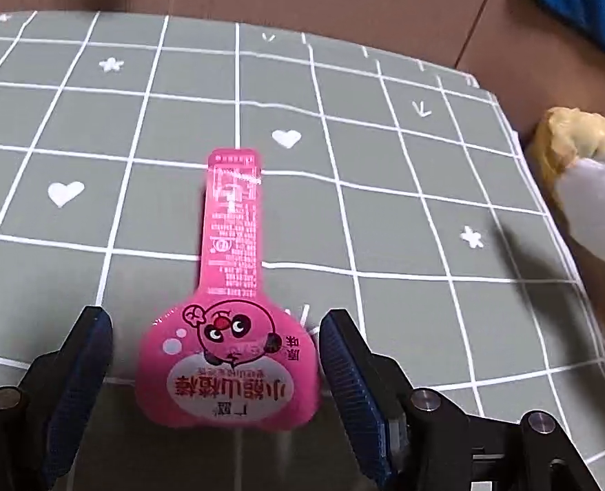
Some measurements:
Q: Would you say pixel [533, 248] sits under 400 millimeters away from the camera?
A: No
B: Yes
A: B
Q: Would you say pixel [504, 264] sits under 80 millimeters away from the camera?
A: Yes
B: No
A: B
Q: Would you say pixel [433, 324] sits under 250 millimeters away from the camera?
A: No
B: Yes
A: B
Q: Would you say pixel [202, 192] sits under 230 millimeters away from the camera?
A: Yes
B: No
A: A
